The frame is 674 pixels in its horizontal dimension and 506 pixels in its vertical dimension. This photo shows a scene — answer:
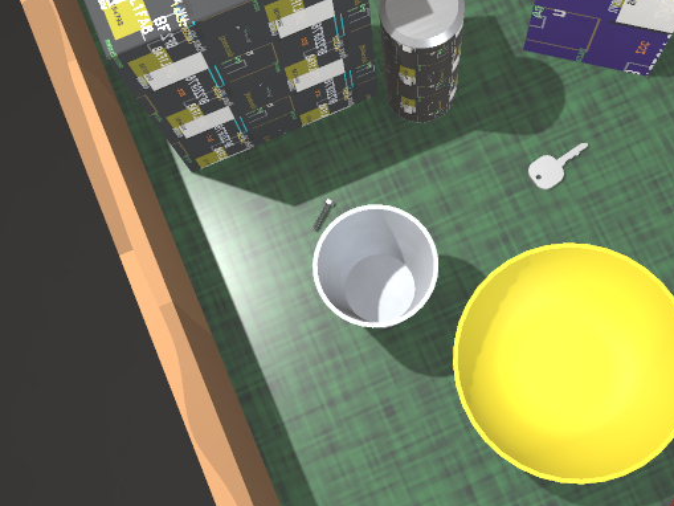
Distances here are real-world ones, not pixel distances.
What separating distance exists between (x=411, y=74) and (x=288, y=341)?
0.207 meters

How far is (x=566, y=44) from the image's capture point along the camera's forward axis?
2.255 feet

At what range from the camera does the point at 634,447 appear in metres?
0.612

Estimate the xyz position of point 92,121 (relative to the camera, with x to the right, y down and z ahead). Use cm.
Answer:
(-15.7, -8.5, 61.5)

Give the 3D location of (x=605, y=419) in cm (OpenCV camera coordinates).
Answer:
(18.5, 11.4, 64.1)

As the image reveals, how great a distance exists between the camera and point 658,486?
63.4 centimetres

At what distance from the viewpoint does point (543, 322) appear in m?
0.662

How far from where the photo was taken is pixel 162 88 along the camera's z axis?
1.885 feet

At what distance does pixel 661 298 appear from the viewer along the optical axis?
62.3 cm

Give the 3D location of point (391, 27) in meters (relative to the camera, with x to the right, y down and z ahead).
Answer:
(0.033, -0.139, 0.583)

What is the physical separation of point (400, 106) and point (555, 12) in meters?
0.126

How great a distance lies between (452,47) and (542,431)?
0.869 feet

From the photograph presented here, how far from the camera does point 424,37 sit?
0.579m

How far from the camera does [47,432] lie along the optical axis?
54.40 inches

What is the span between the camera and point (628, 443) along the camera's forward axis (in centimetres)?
61.8

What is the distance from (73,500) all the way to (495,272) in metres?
0.936
